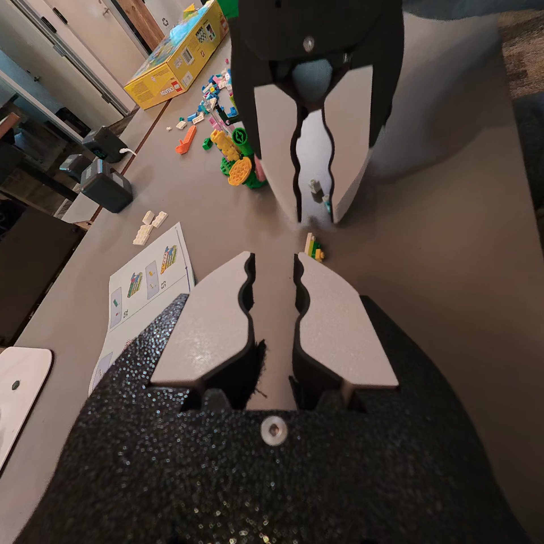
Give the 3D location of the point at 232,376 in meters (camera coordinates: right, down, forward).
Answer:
(-0.012, 0.032, 0.070)

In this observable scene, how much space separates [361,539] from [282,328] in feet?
0.445

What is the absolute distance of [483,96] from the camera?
18.4 cm

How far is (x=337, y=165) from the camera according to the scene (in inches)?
6.00

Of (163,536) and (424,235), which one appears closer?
(163,536)

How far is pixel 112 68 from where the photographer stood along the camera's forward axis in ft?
11.723

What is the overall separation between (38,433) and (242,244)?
0.953 feet

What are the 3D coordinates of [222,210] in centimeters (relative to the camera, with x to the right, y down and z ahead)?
(-5.9, -7.3, 27.1)

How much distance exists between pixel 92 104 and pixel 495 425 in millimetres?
5460

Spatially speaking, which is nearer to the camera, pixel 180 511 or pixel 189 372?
pixel 180 511

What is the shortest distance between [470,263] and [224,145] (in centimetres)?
22.8

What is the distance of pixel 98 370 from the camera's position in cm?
22.0

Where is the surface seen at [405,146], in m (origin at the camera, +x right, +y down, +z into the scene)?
(0.115, -0.107, 0.196)

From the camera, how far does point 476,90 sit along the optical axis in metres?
0.189

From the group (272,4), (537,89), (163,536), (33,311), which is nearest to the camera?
(163,536)

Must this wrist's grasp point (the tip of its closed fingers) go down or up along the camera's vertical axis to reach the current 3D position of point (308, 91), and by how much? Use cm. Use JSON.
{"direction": "up", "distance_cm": 11.4}

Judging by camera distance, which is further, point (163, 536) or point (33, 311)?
point (33, 311)

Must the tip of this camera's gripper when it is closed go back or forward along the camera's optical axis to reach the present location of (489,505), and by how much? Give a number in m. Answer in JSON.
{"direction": "back", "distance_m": 0.101}

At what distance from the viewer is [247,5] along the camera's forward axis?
0.119 metres

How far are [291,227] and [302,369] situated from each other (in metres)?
0.158

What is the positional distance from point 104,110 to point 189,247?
16.799ft

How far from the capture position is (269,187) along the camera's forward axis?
25.2 cm

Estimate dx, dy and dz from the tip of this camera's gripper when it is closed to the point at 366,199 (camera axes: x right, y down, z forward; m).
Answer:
(0.078, -0.051, 0.046)

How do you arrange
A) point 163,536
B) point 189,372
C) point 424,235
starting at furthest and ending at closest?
point 424,235 → point 189,372 → point 163,536

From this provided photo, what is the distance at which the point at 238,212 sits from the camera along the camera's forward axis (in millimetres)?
256

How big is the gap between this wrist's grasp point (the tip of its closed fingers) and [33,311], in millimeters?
541

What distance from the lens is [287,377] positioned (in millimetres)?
155
